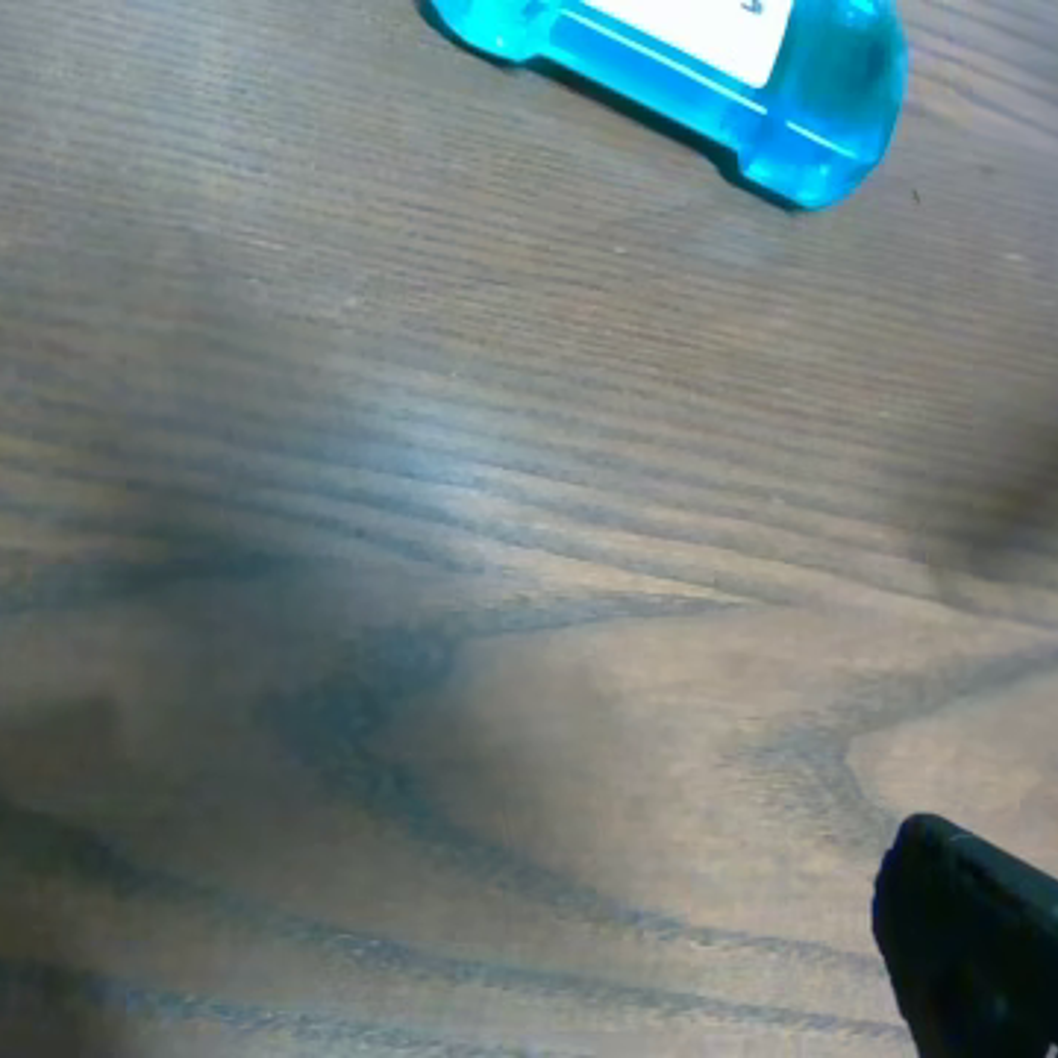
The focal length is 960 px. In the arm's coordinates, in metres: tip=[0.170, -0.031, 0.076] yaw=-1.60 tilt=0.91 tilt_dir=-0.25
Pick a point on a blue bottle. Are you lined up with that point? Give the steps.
Blue bottle: pixel (771, 74)
Going straight down, the gripper lands at: (277, 905)
Gap right in the picture ≈ 0.111 m
Gap up in the picture ≈ 0.204 m
Picture right, in the arm's axes = (cos(yaw), sin(yaw)) = (cos(-1.60), sin(-1.60)) = (-0.029, -1.000)
Picture up, in the arm's axes = (-sin(yaw), cos(yaw)) = (1.000, -0.029)
Move = gap right · picture right + gap up · picture up = 0.111 · (-0.029, -1.000) + 0.204 · (1.000, -0.029) = (0.201, -0.117) m
New position = tip + move = (0.170, -0.031) + (0.201, -0.117) = (0.371, -0.148) m
Distance to move = √(0.201² + (-0.117)²) = 0.233 m
Lined up (within 0.02 m)? 0.233 ≥ 0.02, so no
